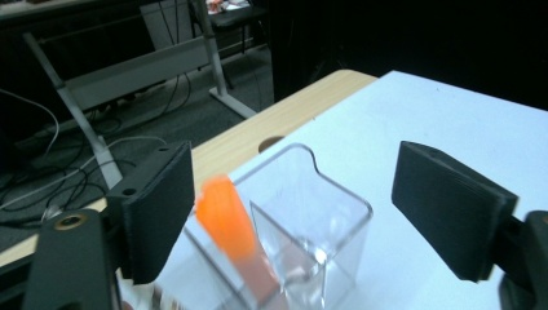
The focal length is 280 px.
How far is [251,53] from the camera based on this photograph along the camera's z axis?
2.57m

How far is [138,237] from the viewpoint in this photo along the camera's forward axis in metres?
0.07

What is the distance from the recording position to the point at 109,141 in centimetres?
159.6

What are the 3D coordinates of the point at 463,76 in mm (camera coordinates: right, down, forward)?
(584, -242, 860)

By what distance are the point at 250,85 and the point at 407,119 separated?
5.901ft

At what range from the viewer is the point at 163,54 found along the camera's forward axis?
1.48 metres

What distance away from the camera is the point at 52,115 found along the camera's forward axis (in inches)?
60.50

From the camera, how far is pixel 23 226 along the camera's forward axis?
1.15 m

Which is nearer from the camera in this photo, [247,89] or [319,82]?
[319,82]

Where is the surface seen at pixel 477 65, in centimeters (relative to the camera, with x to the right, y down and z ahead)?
(59.2, -26.2, 81.0)

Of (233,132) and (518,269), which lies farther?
(233,132)

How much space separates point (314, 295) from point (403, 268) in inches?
4.09

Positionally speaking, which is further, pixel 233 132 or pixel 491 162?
pixel 233 132

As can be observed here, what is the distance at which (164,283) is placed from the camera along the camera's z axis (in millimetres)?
225

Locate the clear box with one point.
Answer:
(304, 218)

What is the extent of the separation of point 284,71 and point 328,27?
302 millimetres

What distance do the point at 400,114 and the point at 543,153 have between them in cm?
15.3

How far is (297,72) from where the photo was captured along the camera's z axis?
1.35 metres
